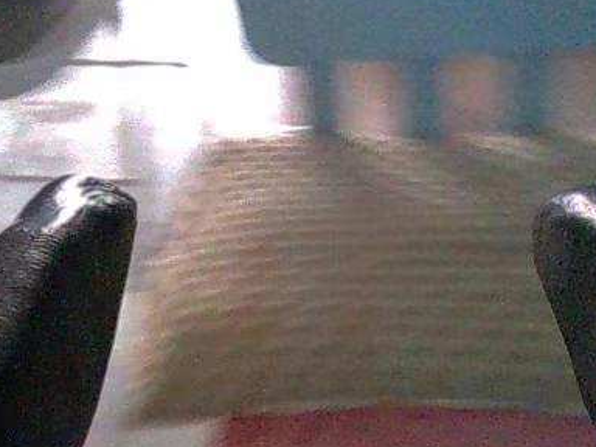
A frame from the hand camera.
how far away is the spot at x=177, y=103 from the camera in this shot Approx. 1221 mm
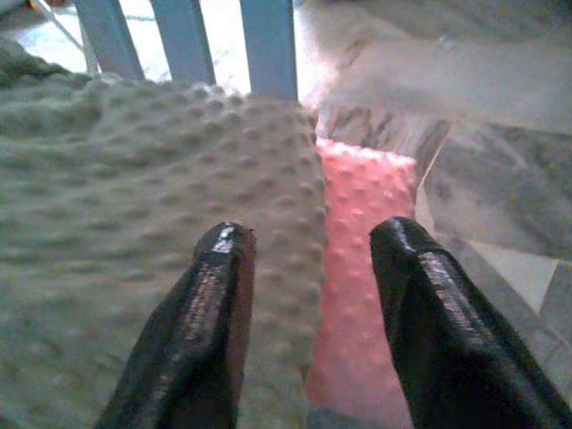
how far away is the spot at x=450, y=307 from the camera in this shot Approx. 63 mm
